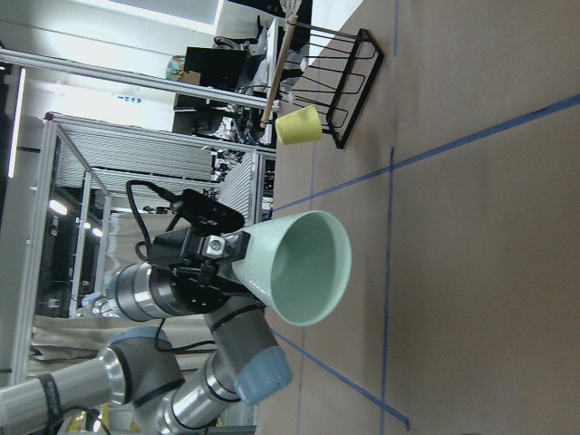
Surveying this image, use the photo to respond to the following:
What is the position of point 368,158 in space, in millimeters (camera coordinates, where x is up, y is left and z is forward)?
(114, -152, 823)

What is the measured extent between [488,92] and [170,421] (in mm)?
650

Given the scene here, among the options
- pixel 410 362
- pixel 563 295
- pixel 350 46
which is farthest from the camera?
pixel 350 46

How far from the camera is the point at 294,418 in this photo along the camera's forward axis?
1.10 meters

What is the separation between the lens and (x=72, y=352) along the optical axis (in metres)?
1.74

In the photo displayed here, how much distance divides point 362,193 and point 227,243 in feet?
1.46

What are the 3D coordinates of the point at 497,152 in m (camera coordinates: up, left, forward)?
(0.076, -0.247, 0.501)

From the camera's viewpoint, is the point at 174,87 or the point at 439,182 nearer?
the point at 439,182

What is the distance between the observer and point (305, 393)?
1.03 metres

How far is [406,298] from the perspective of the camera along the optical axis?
0.66m

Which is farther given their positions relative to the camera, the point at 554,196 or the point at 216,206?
the point at 216,206

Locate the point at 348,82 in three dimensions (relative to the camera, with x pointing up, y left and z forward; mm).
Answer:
(300, -129, 942)

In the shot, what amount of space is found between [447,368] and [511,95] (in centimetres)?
35.1

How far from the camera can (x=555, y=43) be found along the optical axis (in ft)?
1.43

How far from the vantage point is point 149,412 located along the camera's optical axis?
2.247 ft

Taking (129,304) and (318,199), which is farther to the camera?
(318,199)

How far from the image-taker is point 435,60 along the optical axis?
0.64m

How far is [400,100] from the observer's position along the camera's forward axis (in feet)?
2.39

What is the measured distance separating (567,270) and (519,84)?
0.712 ft

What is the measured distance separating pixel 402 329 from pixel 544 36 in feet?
1.43

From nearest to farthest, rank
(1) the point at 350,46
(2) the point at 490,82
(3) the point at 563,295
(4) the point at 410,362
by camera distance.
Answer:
(3) the point at 563,295 → (2) the point at 490,82 → (4) the point at 410,362 → (1) the point at 350,46

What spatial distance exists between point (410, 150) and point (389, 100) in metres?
0.13

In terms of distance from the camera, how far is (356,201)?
33.81 inches
